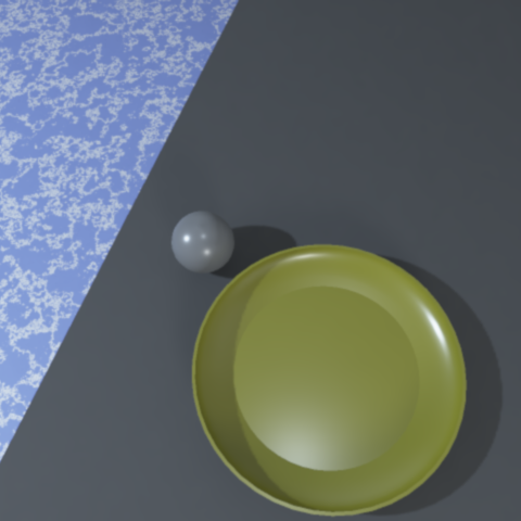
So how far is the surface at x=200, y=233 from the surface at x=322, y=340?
17cm.

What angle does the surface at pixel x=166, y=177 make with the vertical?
90 degrees.

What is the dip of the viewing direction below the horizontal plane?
62 degrees.

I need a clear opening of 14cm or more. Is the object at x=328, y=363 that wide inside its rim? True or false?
True.

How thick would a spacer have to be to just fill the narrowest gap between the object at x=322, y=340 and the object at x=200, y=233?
2cm.

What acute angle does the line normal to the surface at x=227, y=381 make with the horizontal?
69 degrees.

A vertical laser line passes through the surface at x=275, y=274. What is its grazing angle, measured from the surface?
58 degrees.

